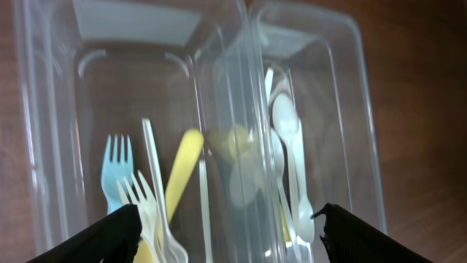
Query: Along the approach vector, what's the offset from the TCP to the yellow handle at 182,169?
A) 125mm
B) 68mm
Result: A)
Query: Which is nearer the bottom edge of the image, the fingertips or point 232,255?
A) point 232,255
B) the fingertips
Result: A)
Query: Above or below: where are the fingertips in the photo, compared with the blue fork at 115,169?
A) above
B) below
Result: B)
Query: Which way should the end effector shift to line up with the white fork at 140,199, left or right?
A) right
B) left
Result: B)
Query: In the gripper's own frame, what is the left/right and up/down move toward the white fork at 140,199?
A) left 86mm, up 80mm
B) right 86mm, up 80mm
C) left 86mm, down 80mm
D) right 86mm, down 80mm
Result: C)
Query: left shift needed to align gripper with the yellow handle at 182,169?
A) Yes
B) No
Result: A)
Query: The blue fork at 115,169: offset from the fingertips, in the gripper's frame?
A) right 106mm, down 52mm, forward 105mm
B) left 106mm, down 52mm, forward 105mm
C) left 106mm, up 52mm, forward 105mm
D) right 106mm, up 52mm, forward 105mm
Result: B)
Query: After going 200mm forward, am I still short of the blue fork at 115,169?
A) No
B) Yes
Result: A)
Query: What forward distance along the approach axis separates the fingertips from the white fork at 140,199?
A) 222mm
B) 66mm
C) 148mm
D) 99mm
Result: D)
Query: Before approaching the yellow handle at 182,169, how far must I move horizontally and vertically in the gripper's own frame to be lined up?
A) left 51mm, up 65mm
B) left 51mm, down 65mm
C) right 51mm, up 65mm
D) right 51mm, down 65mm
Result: B)
